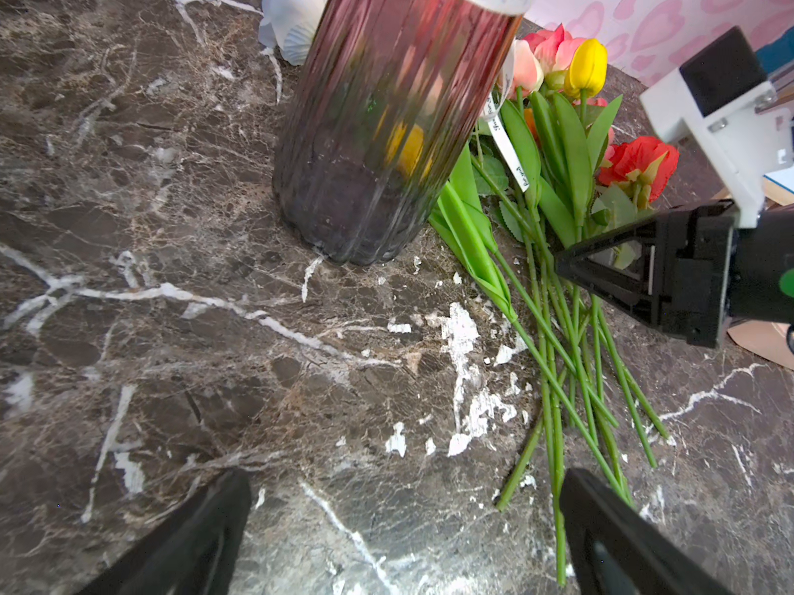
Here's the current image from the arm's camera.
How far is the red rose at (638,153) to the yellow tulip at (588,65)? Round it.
roughly 14cm

